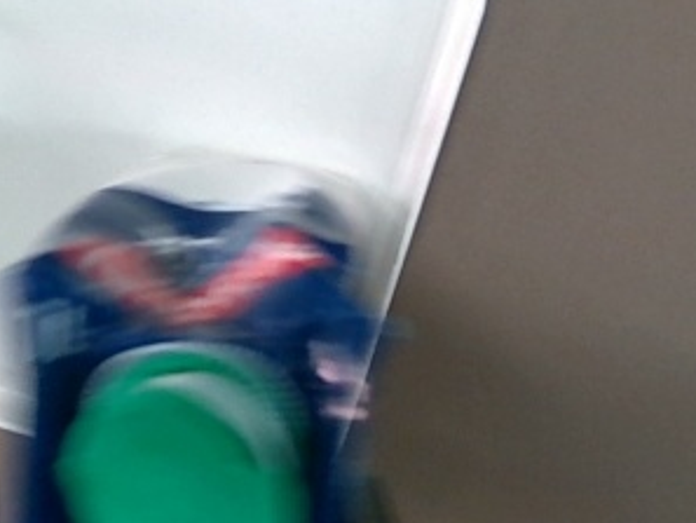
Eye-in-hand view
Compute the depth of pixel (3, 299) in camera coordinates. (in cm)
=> Approximately 32 cm
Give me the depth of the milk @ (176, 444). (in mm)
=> Approximately 124 mm
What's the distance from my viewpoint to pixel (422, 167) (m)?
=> Approximately 0.32 m
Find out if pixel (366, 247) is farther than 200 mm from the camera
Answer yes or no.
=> Yes
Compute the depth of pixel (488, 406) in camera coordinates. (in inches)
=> Approximately 13 in
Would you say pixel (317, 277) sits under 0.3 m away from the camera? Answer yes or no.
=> Yes
